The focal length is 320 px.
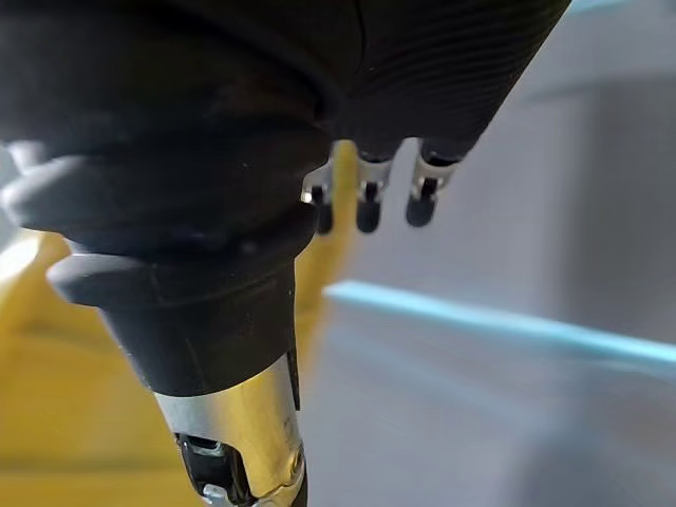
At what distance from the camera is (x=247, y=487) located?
94mm

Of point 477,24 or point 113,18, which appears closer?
point 113,18

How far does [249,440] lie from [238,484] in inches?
0.76

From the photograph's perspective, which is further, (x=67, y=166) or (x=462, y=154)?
(x=462, y=154)

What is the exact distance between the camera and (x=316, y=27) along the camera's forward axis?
0.190ft

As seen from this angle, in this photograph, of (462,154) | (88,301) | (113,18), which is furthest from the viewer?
(462,154)

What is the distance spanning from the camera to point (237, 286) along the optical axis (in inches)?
2.35

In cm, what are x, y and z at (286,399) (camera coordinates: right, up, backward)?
(-1.2, -3.7, -8.9)

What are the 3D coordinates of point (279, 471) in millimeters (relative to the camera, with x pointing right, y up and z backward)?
(-15, -61, -95)

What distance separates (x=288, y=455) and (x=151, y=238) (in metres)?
0.078

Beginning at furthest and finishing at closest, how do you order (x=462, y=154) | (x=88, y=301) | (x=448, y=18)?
(x=462, y=154)
(x=448, y=18)
(x=88, y=301)

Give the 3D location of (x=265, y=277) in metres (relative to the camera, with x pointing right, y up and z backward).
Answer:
(-0.012, -0.002, -0.063)

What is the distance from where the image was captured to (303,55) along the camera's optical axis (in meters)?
0.049

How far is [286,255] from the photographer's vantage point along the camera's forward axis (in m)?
0.063

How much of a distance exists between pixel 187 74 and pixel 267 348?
0.055 metres

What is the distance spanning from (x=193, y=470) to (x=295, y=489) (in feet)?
0.112

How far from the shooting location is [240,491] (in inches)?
3.70

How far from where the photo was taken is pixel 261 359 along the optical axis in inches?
2.95

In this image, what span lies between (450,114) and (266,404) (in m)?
0.085

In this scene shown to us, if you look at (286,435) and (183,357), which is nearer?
(183,357)

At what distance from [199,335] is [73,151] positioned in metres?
0.037

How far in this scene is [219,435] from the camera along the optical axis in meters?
0.082

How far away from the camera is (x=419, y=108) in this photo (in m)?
0.072
